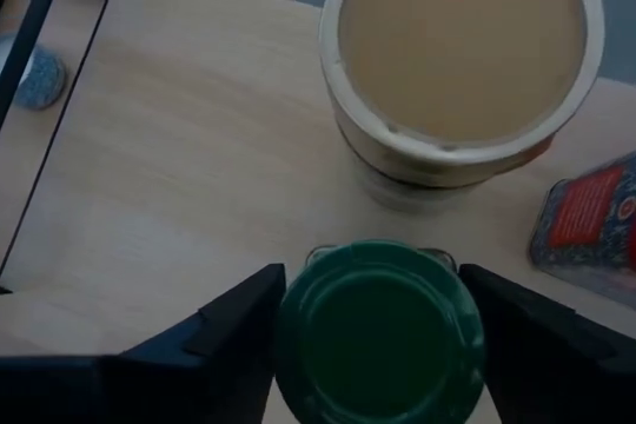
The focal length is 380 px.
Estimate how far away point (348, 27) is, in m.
0.083
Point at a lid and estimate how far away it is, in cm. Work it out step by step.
Position in the image: (381, 337)
Opposite edges: (277, 333), (480, 331)
Apparent size = sqrt((480 - 277)^2 + (333 - 331)^2) = 203 px
Actual size ≈ 4.1 cm
Depth = focal length * actual size / apparent size = 380 * 4.1 / 203 = 7.7 cm
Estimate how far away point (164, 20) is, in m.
0.214
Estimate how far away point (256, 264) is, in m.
0.193
